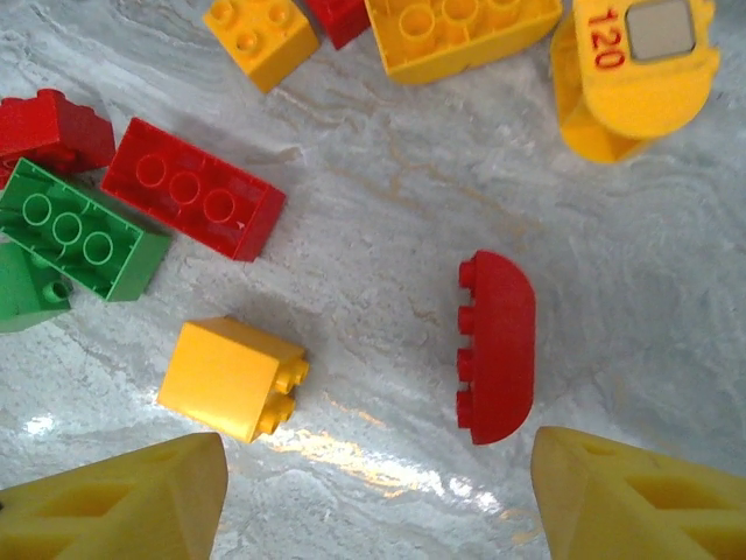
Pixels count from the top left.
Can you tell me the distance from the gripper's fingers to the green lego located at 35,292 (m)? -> 0.174 m.
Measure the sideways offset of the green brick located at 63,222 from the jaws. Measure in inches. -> 5.0 in left.
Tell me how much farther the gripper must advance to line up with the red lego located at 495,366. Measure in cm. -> 5.1 cm.
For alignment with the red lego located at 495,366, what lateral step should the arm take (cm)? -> 3.8 cm right.
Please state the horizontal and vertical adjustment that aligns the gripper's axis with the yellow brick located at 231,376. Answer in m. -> 0.051 m left, 0.026 m down.
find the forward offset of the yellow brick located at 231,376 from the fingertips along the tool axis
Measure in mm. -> 60 mm.
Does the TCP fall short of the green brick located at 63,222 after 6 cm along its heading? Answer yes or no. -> Yes.
